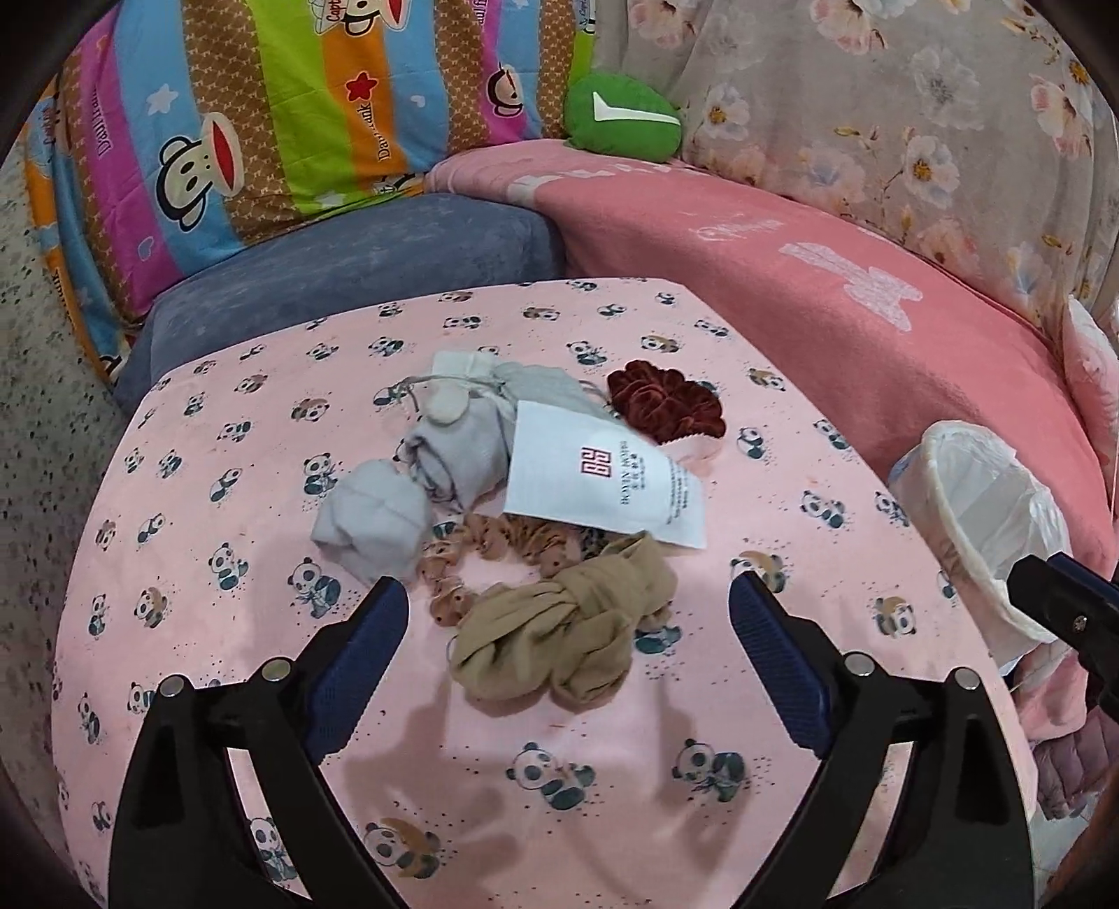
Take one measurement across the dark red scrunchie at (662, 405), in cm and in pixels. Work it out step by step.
Actual size ~ 8.4 cm
Opposite edges: (611, 373), (718, 437)
Apparent size = sqrt((718 - 611)**2 + (437 - 373)**2) = 125 px
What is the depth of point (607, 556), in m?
0.177
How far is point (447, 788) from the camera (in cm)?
13.5
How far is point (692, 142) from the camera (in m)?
0.953
